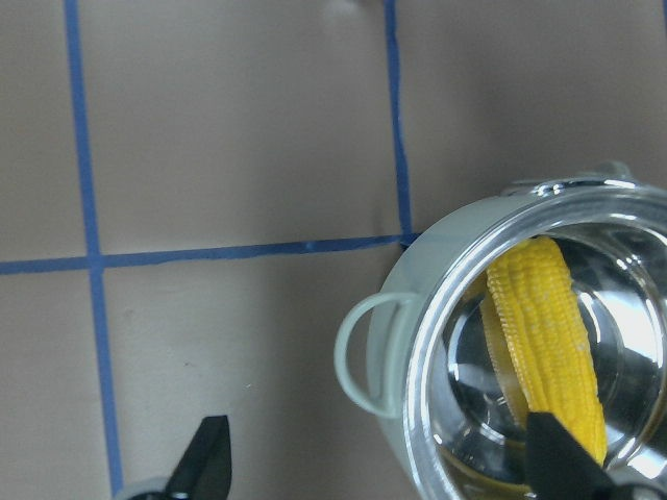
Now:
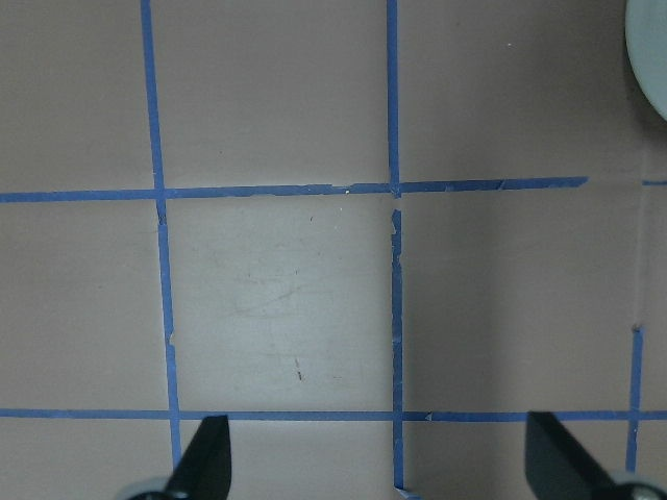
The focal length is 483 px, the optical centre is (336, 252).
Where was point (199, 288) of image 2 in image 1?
out of view
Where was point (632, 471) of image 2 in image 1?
out of view
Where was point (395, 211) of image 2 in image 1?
out of view
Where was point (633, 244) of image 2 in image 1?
out of view
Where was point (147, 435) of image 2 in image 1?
out of view
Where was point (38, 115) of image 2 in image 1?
out of view
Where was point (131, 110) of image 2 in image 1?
out of view
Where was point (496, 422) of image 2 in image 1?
out of view
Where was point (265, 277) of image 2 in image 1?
out of view
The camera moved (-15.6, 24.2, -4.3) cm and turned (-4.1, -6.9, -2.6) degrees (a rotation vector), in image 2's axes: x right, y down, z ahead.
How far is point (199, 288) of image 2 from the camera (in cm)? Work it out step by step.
Match in image 1: out of view, so can't triangulate
Depth ≈ 50.2 cm
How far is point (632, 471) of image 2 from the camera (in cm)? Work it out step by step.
Match in image 1: out of view, so can't triangulate
Depth ≈ 50.0 cm
